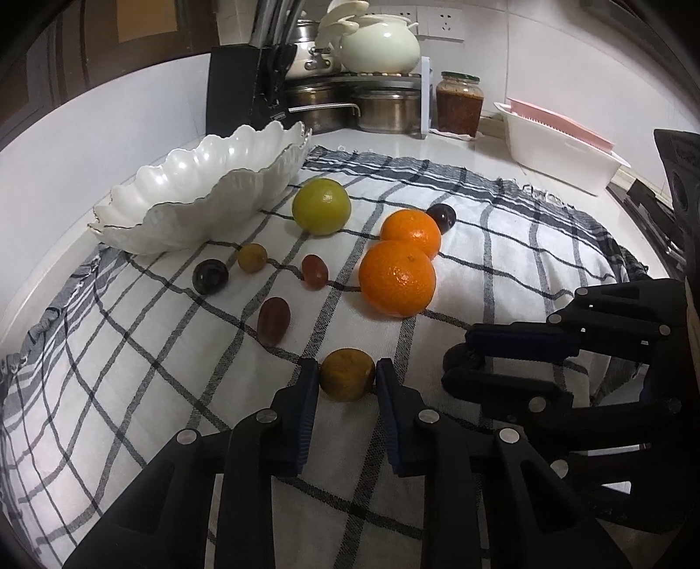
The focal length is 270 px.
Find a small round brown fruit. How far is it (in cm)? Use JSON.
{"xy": [348, 368], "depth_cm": 11.7}
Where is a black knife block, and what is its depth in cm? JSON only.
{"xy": [227, 82], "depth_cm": 29.0}
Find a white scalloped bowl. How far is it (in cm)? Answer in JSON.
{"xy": [159, 204], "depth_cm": 15.2}
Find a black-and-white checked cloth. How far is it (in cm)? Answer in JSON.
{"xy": [130, 358], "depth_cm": 15.1}
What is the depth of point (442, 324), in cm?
15.8
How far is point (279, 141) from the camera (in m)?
0.316
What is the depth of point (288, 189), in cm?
29.9
